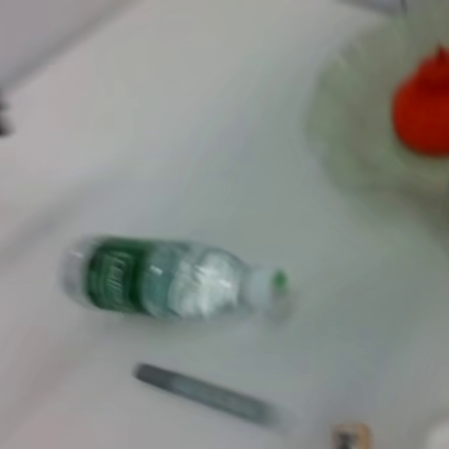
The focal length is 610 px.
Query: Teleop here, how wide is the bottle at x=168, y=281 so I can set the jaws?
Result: approximately 57 mm
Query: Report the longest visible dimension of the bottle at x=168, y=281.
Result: approximately 172 mm
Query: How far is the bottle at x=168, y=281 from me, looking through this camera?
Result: approximately 432 mm
